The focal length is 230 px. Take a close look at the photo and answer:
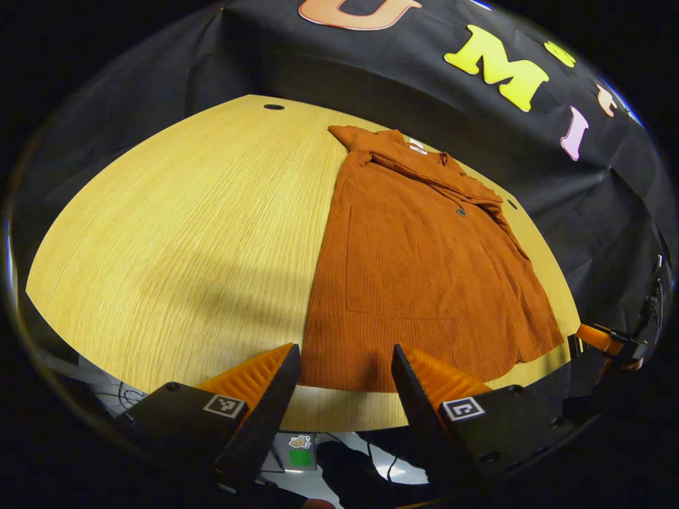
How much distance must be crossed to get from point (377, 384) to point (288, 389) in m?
0.076

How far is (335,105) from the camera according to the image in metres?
0.533

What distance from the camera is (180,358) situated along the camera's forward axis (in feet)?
0.367

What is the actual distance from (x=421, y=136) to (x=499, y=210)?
1.258ft

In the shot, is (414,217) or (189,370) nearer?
(189,370)

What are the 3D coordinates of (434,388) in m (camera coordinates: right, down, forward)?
(0.046, 0.075, 0.085)

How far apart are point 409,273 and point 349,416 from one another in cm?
16.5

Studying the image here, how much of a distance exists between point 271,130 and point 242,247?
0.296m

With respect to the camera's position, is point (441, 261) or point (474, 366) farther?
point (441, 261)

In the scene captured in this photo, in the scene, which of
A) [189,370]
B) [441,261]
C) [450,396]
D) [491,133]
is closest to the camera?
[450,396]

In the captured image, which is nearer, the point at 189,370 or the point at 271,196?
the point at 189,370

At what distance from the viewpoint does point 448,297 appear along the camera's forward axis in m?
0.222

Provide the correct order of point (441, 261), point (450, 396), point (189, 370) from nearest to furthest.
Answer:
point (450, 396)
point (189, 370)
point (441, 261)

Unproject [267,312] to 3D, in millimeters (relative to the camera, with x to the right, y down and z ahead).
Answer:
(-56, 49, 161)

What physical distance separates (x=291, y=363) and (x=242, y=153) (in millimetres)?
304

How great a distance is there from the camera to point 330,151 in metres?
0.350

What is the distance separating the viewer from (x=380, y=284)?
208mm

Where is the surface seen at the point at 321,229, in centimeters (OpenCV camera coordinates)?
(-1.9, -3.0, 23.4)

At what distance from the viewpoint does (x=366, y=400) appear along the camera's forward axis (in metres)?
0.138

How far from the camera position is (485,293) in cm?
24.4

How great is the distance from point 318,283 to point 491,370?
223 millimetres

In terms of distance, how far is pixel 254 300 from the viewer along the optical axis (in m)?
0.163

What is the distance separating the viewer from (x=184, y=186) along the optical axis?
203mm
